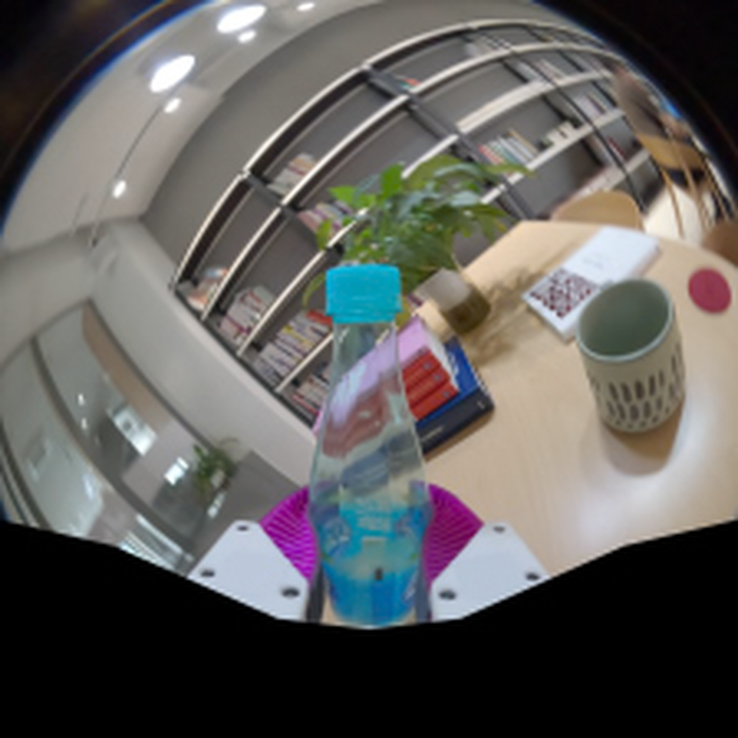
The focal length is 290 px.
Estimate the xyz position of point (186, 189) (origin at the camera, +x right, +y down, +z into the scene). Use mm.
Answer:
(-1589, -1542, 1711)

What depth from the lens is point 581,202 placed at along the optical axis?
566 millimetres

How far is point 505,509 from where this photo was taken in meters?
0.21

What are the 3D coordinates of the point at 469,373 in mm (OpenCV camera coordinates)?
(122, 7, 342)

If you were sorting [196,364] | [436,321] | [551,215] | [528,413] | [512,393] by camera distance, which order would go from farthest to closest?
[196,364]
[551,215]
[436,321]
[512,393]
[528,413]

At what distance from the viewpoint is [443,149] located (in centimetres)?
138.2

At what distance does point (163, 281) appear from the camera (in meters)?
1.80

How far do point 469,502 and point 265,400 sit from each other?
2.02 meters

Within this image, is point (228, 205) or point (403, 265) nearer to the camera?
point (403, 265)

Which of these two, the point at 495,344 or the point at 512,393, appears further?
the point at 495,344

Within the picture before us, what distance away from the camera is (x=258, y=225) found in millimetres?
1806

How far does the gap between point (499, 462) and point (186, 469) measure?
8.755 ft

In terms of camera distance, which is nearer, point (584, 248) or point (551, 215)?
point (584, 248)

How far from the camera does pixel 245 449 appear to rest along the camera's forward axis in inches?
91.44

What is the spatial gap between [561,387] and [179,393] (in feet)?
8.75

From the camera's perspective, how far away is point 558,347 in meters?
0.30

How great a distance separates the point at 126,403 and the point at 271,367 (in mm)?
1560

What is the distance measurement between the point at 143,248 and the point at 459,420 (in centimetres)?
276.0

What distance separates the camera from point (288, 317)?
2102 millimetres

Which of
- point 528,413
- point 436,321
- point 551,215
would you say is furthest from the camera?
point 551,215

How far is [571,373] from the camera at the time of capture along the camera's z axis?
10.15 inches

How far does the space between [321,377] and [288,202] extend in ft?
4.18

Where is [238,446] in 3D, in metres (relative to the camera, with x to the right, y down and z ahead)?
(-1.168, 0.696, 2.311)
